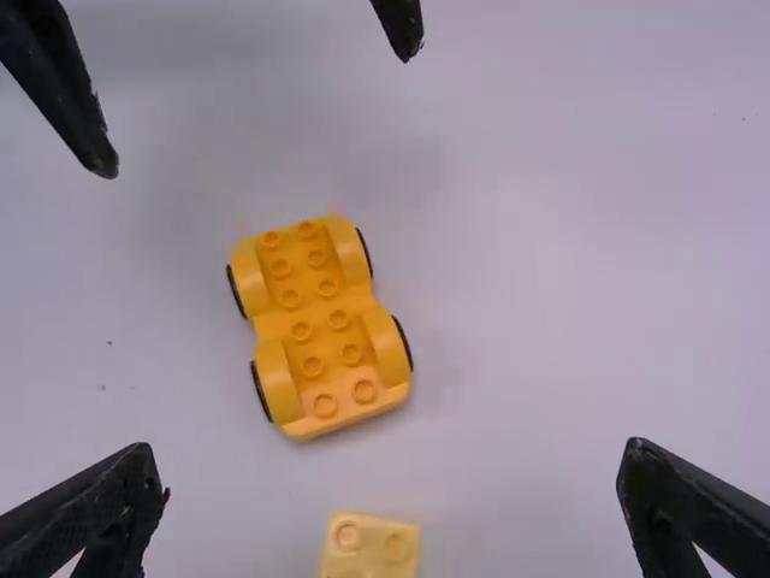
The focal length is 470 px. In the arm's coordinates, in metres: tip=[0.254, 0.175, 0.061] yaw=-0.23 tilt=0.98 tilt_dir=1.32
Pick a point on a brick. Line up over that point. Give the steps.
Brick: at (371, 548)
Spot straight below the gripper: (383, 515)
Error right in the image ≈ -0.005 m
Error up in the image ≈ -0.011 m
Image right, in the arm's axes = (cos(yaw), sin(yaw)) = (cos(-0.23), sin(-0.23)) = (0.974, -0.228)
Image up, in the arm's axes = (-sin(yaw), cos(yaw)) = (0.228, 0.974)
Move = error right * image right + error up * image up = -0.005 * (0.974, -0.228) + (-0.011) * (0.228, 0.974) = (-0.007, -0.010) m
Target = tip + move = (0.254, 0.175) + (-0.007, -0.010) = (0.247, 0.165) m
Length of the move = sqrt((-0.007)^2 + (-0.010)^2) = 0.012 m
Lined up to begin with (within 0.02 m)? 0.012 < 0.02, so yes
